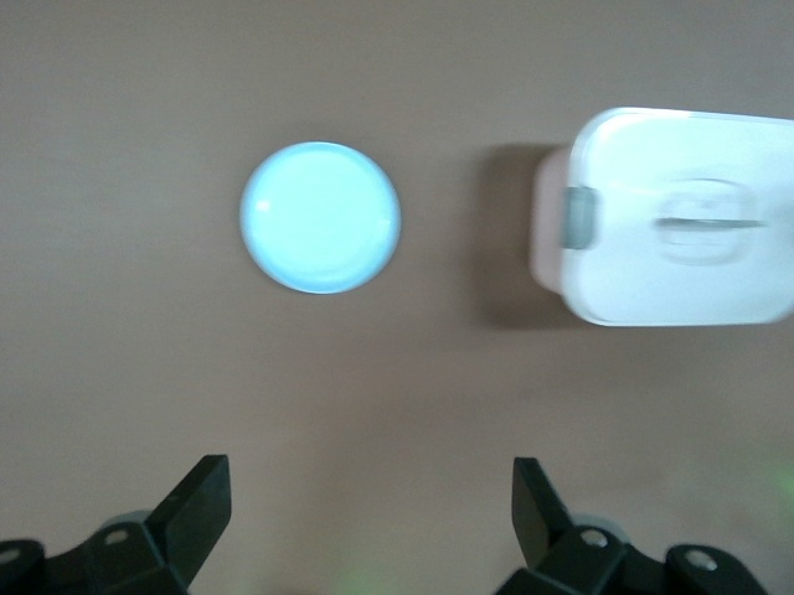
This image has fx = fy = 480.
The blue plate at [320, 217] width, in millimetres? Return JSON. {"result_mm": 197}
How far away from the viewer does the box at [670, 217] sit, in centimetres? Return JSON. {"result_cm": 53.5}
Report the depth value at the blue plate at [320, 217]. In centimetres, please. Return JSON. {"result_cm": 60.8}
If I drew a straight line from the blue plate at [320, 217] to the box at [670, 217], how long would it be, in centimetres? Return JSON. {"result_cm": 41.0}
